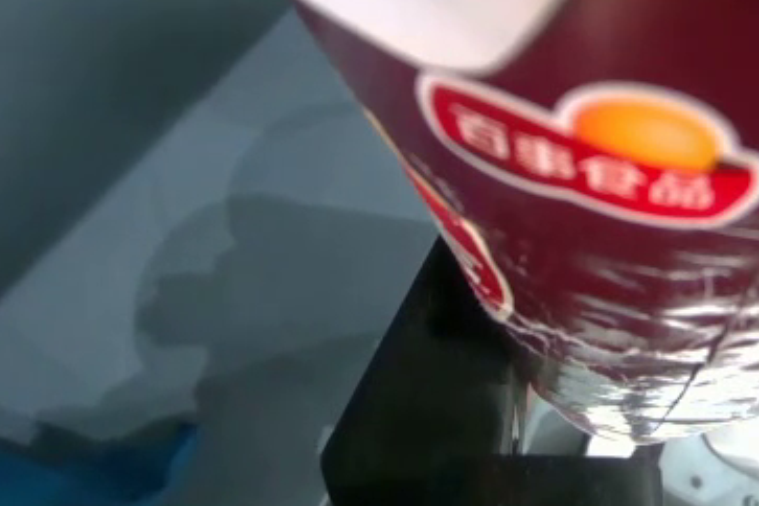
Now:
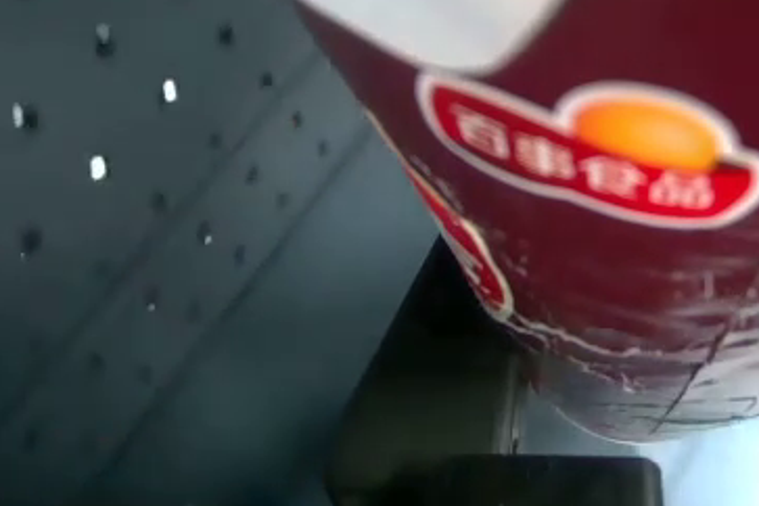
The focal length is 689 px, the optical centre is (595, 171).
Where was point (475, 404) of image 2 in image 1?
on the gripper
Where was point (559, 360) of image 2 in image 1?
on the gripper
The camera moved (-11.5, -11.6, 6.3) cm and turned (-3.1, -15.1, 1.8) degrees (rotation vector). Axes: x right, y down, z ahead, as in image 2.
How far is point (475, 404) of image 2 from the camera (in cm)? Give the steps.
Match in image 1: it moves with the camera, so can't triangulate
Depth by eye ~ 7.7 cm
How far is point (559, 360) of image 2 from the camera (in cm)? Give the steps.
Match in image 1: it moves with the camera, so can't triangulate
Depth by eye ~ 7.8 cm
